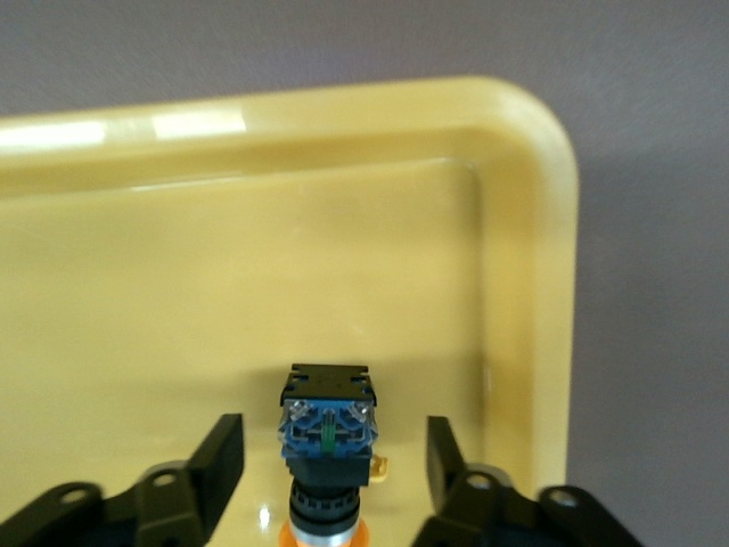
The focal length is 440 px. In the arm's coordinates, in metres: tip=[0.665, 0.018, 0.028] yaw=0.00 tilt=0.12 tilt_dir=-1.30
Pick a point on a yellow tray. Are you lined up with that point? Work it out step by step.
Yellow tray: pixel (198, 247)
Where the gripper would land: (338, 433)
Error right in the image ≈ -0.055 m
Error up in the image ≈ 0.066 m
Image right, in the arm's axes = (cos(yaw), sin(yaw)) = (cos(0.00), sin(0.00)) = (1.000, 0.000)
Image up, in the arm's axes = (-sin(yaw), cos(yaw)) = (0.000, 1.000)
Move = error right × image right + error up × image up = -0.055 × (1.000, 0.000) + 0.066 × (0.000, 1.000) = (-0.055, 0.066) m
New position = tip + move = (0.665, 0.018) + (-0.055, 0.066) = (0.610, 0.084) m
Length of the move = √((-0.055)² + 0.066²) = 0.086 m
Lined up (within 0.02 m)? 0.086 ≥ 0.02, so no
